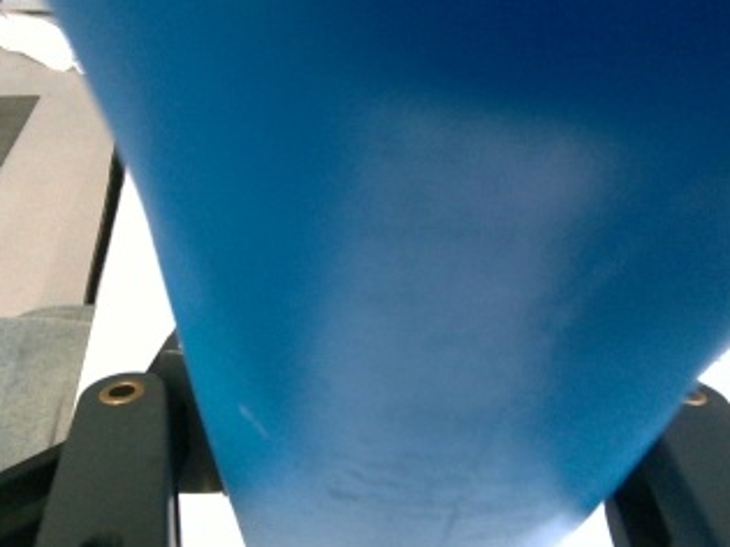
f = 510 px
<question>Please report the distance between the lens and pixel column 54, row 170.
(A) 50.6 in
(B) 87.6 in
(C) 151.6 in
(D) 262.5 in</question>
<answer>(A) 50.6 in</answer>
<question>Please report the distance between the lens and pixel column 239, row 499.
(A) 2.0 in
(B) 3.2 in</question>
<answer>(B) 3.2 in</answer>
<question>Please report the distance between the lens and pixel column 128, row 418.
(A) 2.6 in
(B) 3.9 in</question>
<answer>(A) 2.6 in</answer>
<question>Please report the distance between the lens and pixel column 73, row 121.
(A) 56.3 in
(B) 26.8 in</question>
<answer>(A) 56.3 in</answer>
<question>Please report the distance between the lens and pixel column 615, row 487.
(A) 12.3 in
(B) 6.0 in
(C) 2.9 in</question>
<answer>(C) 2.9 in</answer>
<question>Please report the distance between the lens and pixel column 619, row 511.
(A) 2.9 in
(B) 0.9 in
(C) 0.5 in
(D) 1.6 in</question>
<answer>(A) 2.9 in</answer>
